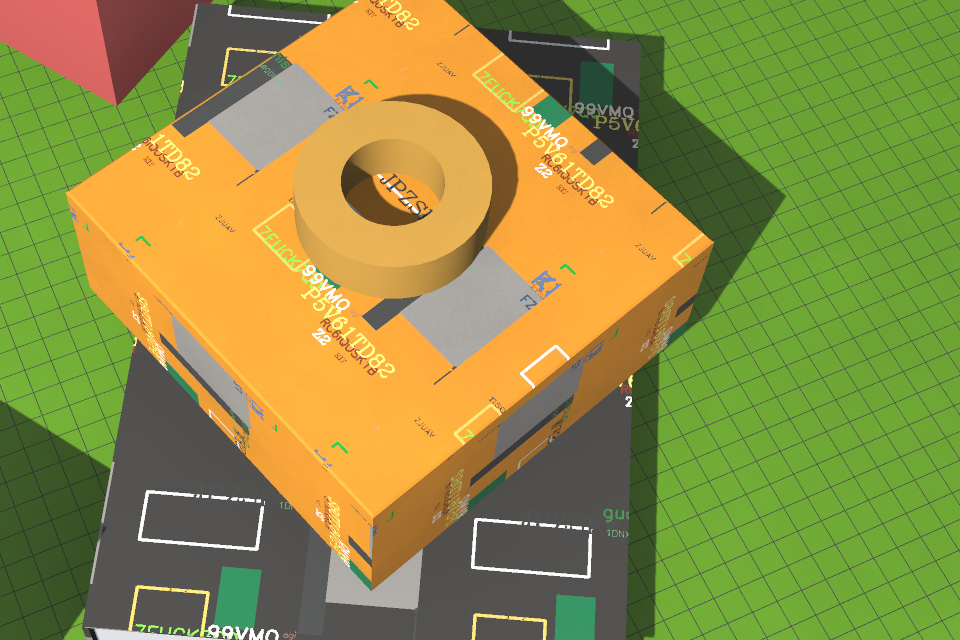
Input: To pick up the roll of tape seen at 398,150, how wide is it across? In inches, please. Answer in JSON.
Output: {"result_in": 2.3}
